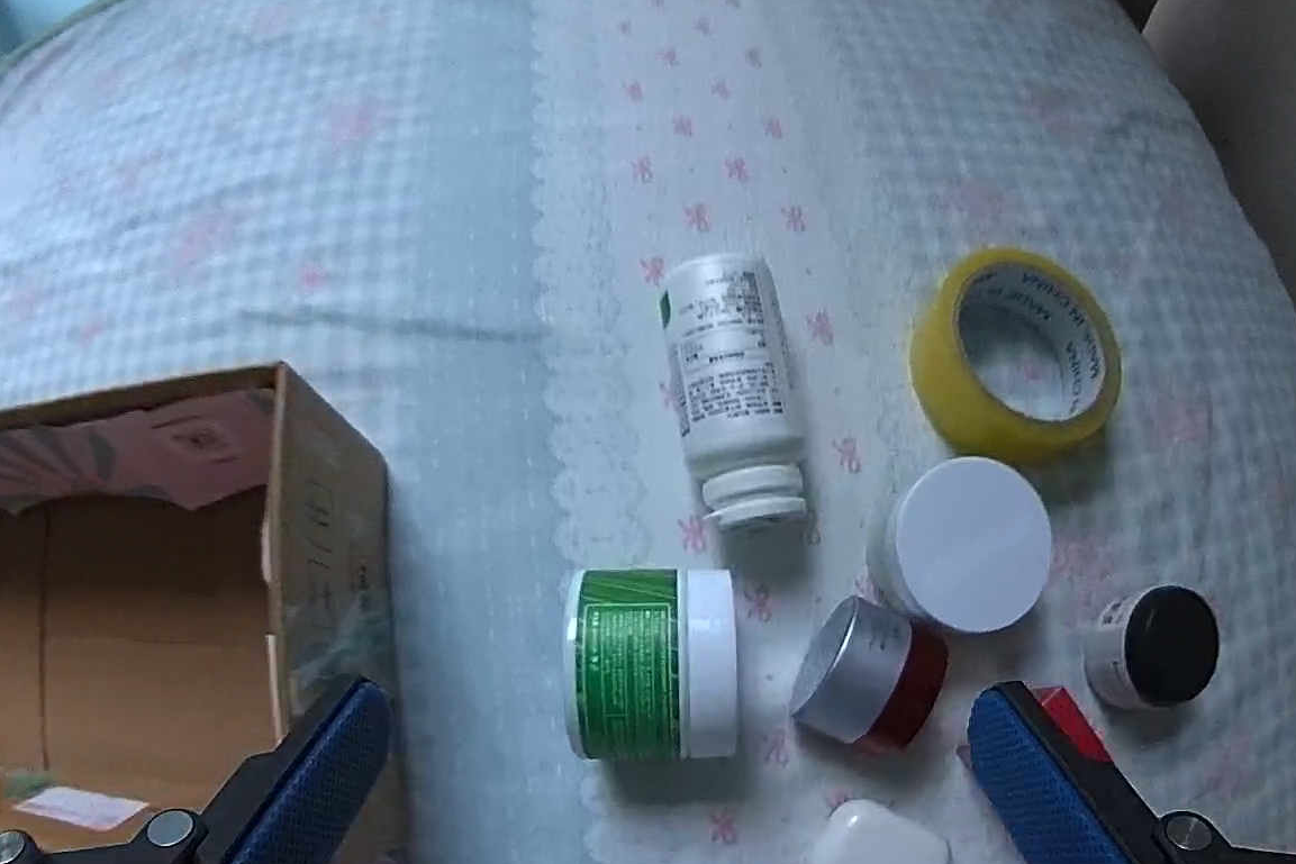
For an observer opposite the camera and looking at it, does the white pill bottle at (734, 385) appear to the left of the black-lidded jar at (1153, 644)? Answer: no
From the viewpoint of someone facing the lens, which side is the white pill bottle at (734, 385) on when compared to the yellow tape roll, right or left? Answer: right
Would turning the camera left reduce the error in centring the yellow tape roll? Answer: no
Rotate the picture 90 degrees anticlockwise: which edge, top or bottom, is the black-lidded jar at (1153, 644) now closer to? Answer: top
